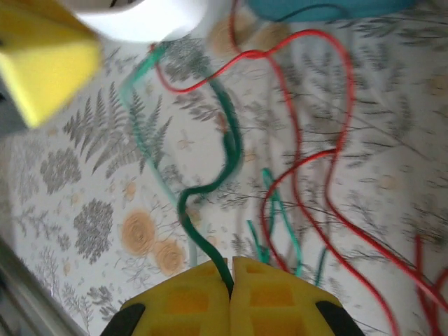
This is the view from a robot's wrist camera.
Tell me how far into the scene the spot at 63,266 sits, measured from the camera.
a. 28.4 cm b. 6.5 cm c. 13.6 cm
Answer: a. 28.4 cm
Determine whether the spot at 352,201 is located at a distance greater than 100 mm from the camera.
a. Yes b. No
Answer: a. Yes
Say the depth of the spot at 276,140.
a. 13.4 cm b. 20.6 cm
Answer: b. 20.6 cm
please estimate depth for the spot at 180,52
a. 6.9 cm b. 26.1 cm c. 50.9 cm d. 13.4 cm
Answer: b. 26.1 cm
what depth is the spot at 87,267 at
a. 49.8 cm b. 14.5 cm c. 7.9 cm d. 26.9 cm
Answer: d. 26.9 cm
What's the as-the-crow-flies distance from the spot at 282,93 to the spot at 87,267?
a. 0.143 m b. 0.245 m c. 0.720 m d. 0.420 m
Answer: b. 0.245 m
